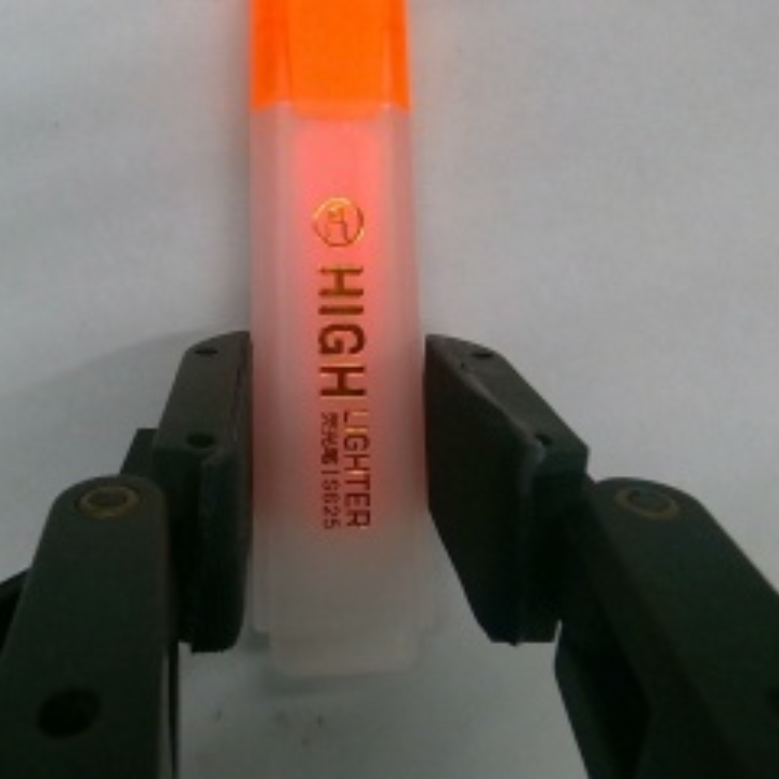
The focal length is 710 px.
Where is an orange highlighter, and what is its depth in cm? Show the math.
Pixel: (342, 543)
Edge pixels: (255, 337), (418, 336)
Size in pixels = √((418 - 255)² + (337 - 336)²) = 163 px
Actual size ≈ 2.2 cm
Depth = focal length × actual size / size in pixels = 710 × 2.2 / 163 = 9.6 cm
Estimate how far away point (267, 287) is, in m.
0.09
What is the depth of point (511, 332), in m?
0.12
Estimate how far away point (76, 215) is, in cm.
11.1
